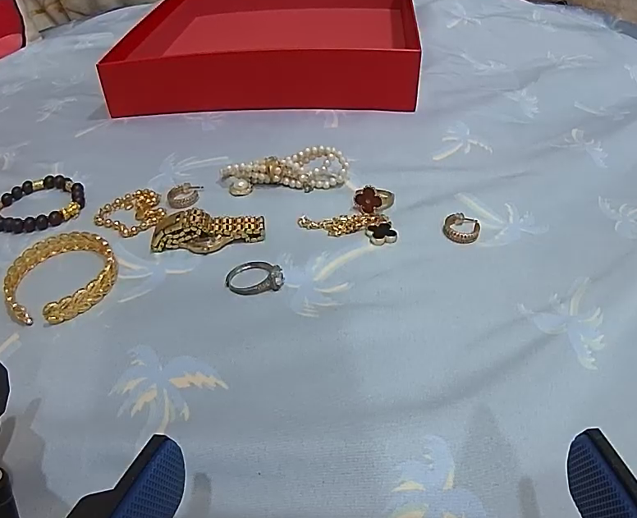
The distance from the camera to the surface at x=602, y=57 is 0.432 meters.
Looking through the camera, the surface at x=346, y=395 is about 0.166 meters away.
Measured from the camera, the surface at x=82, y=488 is 0.139 meters away.
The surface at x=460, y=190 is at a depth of 0.270 meters.
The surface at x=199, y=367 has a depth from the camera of 0.178 meters.
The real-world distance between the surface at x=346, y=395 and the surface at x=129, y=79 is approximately 0.300 meters.
